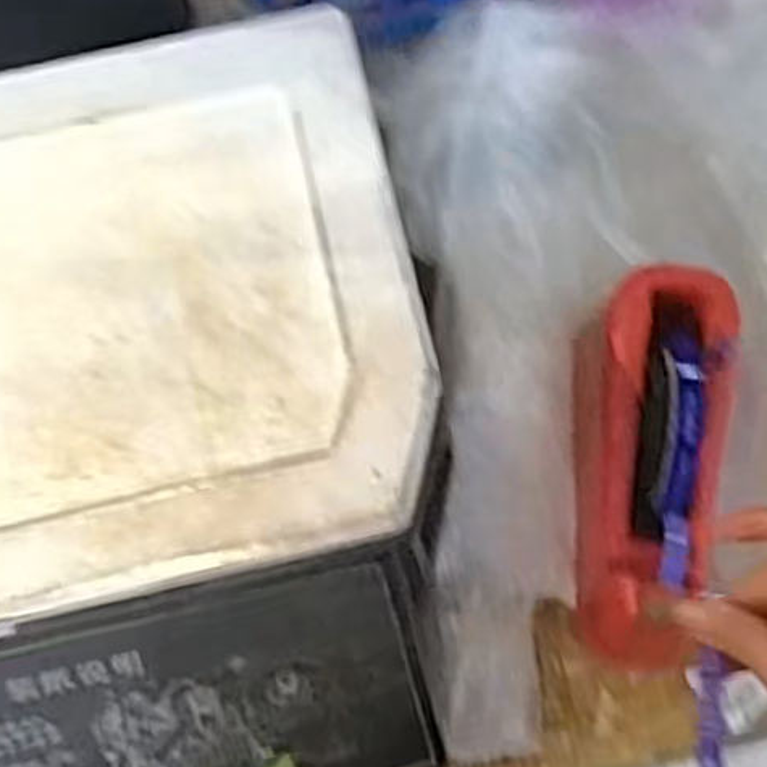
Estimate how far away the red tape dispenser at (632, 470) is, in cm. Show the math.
Edge pixels: (665, 264), (619, 665)
Physical size ≈ 22.1 cm
Apparent size = √((665 - 619)² + (665 - 264)²) = 404 px
Focal length ≈ 1170 px
Distance = focal length · physical size / apparent size = 1170 · 22.1 / 404 = 64.0 cm
